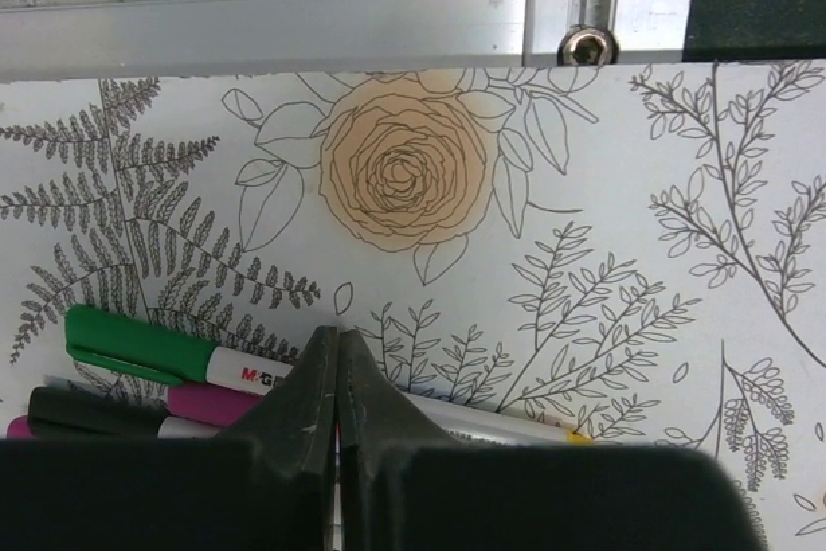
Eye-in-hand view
End to end, the green cap spans about 1.6 inches.
The real-world width of the green cap is close to 0.6 inches.
The distance from the camera to the green cap comes out to 6.0 inches.
